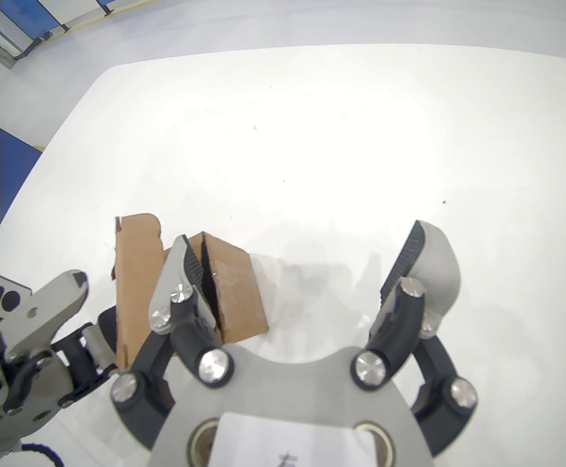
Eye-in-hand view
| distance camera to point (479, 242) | 18.7 cm |
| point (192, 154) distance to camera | 31.0 cm |
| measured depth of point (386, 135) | 24.9 cm |
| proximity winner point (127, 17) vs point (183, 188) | point (183, 188) |
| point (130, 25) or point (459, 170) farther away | point (130, 25) |
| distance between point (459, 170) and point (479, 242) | 7.6 cm |
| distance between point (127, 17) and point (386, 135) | 429.1 cm |
